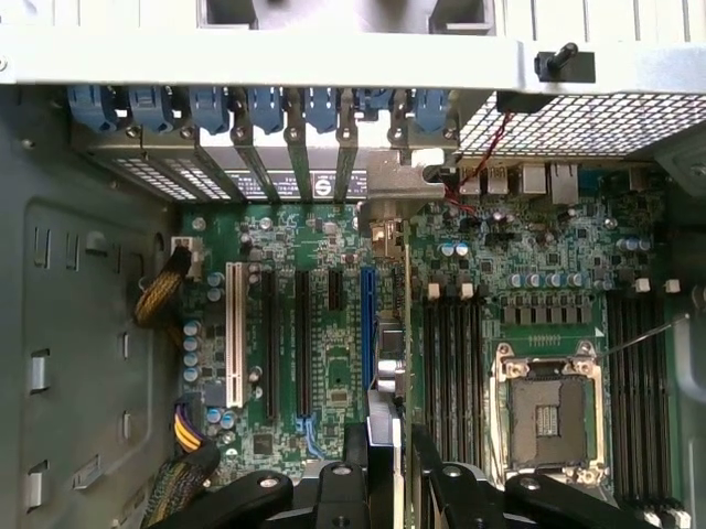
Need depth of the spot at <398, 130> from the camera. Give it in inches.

6.7 inches

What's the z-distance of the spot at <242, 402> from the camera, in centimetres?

25.5 centimetres

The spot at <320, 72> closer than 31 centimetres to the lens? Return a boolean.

true

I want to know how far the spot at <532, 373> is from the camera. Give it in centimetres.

27.9 centimetres

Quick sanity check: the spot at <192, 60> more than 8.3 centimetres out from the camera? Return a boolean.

true

